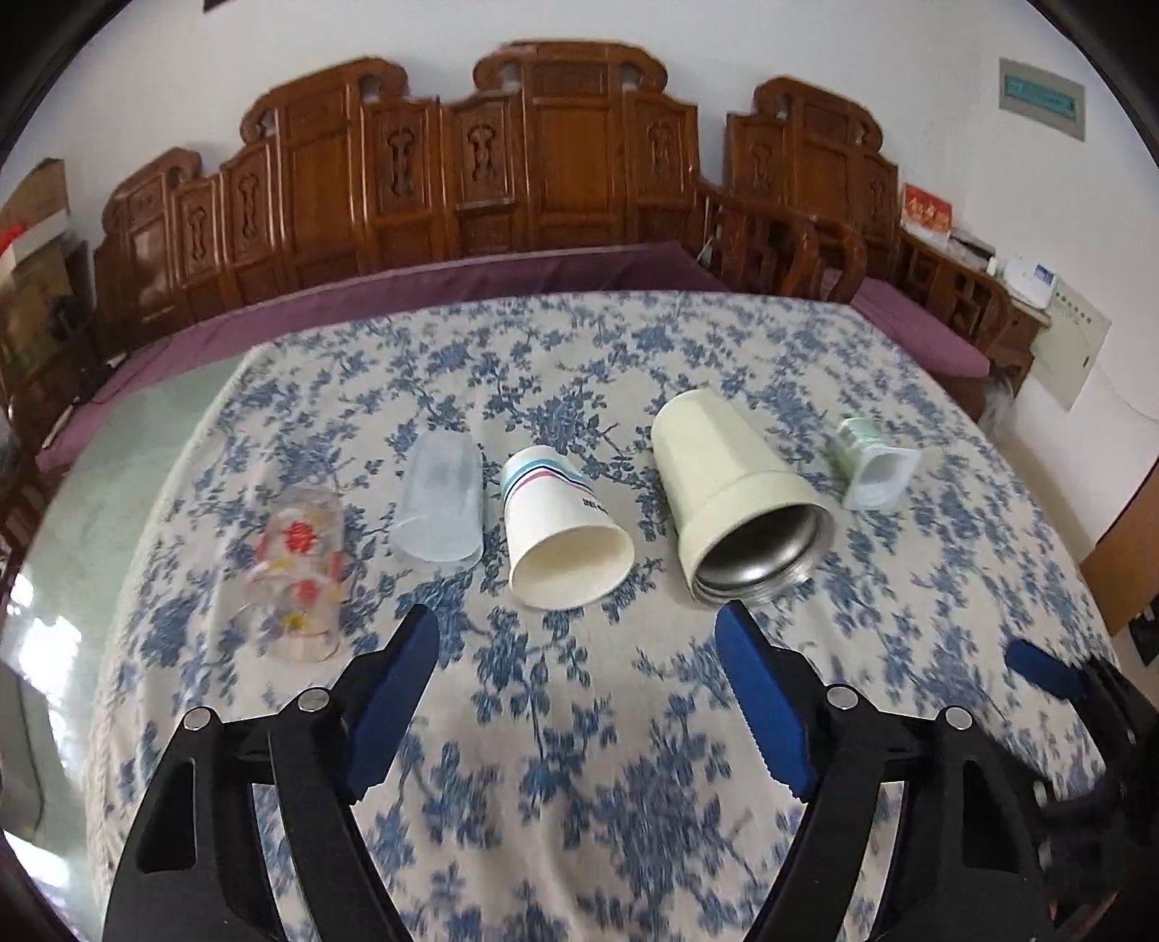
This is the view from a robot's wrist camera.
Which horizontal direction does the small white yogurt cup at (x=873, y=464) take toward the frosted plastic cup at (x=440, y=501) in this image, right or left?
Left
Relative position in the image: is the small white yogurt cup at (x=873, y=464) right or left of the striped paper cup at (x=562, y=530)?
Right
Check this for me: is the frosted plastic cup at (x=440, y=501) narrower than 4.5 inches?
Yes
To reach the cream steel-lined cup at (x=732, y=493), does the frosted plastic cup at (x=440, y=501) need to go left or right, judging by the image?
Right
